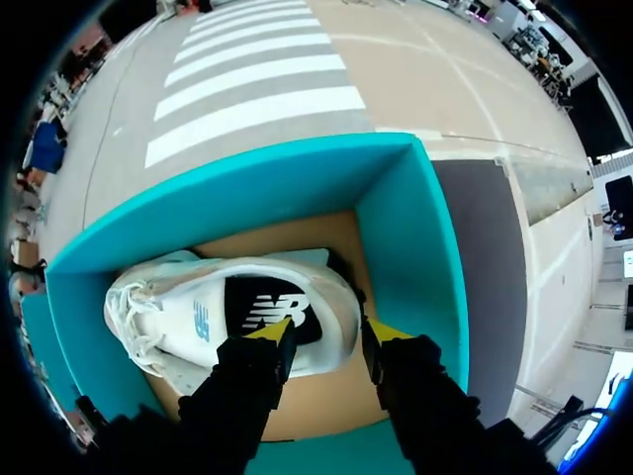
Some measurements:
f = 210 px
**Based on this photo, what's the distance between the shoe at (187, 308) and pixel (423, 309)?**
155 mm

**Pixel (370, 160) to pixel (201, 108), how far?**
279 mm

**Tell me whether the shoe at (187, 308) is closer to the camera than pixel (201, 108). (yes/no)**
yes

**Checking: how far is pixel (175, 197) from pixel (295, 315)?**
123 mm

**I need to know if pixel (370, 160) is closer than 50 mm to the camera. (yes/no)**
no

**Depth estimate for pixel (198, 285), please.**
114 mm

**From the camera, how far is pixel (295, 315)?**
160 mm

